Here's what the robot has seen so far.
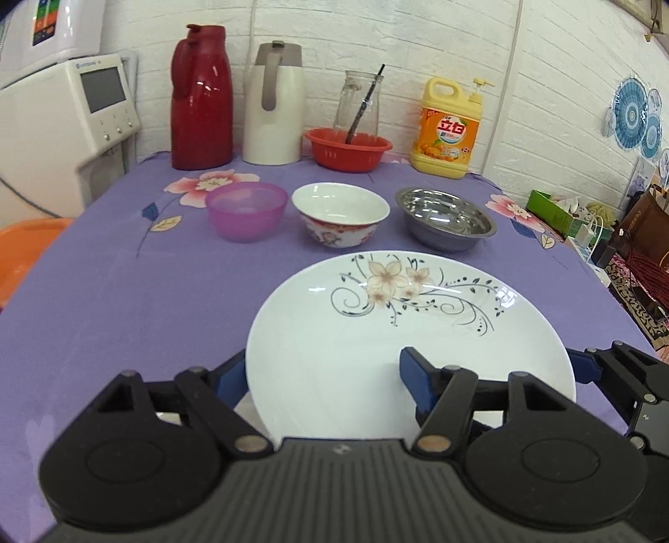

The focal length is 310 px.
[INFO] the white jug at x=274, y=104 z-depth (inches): 19.2
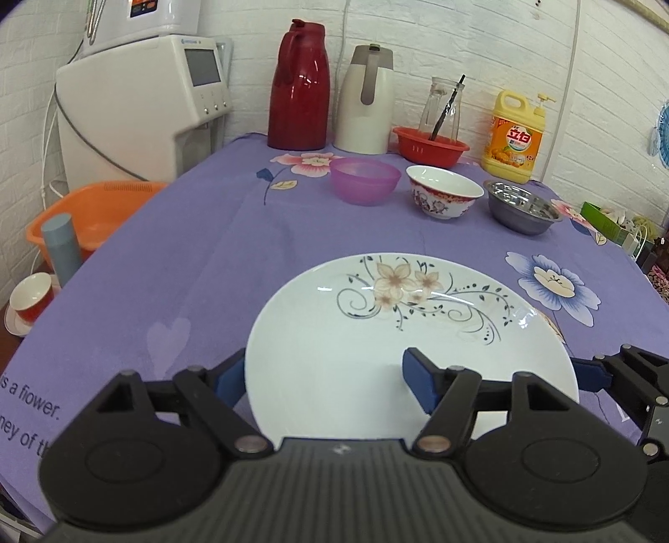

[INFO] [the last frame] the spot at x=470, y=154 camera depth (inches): 31.0
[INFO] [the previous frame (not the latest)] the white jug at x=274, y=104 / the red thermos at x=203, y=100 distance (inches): 5.8
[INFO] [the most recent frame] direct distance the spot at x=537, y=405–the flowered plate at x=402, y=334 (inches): 4.7
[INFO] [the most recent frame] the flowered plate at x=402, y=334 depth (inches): 7.6
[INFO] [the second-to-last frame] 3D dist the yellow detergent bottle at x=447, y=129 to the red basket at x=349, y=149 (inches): 10.0
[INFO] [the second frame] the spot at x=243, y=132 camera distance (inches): 30.0
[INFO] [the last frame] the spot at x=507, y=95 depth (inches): 24.0
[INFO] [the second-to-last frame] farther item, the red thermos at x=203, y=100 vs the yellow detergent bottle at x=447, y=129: yellow detergent bottle
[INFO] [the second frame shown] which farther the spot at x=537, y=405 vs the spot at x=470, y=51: spot at x=470, y=51
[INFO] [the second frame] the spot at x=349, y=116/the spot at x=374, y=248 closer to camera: spot at x=374, y=248
